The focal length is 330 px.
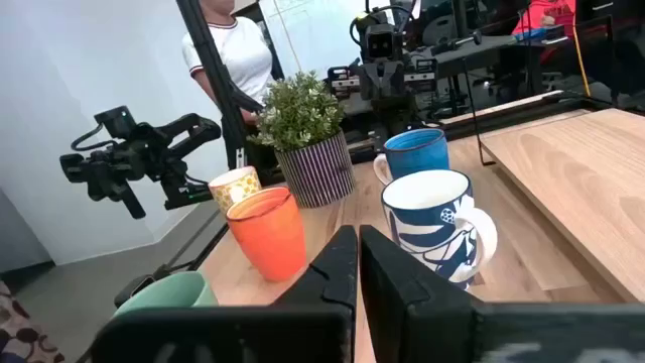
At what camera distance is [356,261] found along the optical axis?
0.078 meters

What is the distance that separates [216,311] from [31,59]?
2993mm

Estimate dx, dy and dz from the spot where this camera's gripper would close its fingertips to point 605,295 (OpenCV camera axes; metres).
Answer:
(0.218, 0.075, 0.159)

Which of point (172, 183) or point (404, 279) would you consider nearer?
point (404, 279)

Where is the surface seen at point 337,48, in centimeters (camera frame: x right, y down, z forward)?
(7.3, -117.0, 285.3)

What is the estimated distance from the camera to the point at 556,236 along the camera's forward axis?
348 millimetres

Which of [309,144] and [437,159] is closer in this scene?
[437,159]

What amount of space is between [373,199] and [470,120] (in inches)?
13.93

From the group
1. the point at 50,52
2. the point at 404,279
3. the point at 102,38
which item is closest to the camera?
the point at 404,279

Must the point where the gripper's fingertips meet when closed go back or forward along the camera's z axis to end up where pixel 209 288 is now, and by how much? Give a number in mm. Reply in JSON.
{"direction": "forward", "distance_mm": 176}

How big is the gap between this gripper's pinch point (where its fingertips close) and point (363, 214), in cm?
42.0

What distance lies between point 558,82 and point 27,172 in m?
4.130

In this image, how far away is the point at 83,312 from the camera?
79.57 inches

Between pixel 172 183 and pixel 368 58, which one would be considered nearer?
pixel 368 58

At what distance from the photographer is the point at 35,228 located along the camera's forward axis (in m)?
2.710

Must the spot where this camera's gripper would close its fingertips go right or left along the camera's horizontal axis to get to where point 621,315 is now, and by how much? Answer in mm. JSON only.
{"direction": "right", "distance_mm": 21}

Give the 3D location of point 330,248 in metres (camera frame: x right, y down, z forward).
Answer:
(0.000, 0.017, 0.085)

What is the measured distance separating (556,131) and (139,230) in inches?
111.38

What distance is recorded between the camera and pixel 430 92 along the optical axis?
0.552m

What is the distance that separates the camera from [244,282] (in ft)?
1.471

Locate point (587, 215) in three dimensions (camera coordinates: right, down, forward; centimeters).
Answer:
(23.6, 3.0, 29.7)

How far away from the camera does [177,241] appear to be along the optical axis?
2.616m

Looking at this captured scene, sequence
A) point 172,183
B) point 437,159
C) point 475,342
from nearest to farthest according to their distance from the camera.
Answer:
point 475,342, point 437,159, point 172,183

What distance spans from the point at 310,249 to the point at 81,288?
104.36 inches

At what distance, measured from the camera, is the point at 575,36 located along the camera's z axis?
213.1 cm

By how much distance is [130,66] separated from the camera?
8.198 feet

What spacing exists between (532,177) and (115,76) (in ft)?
9.381
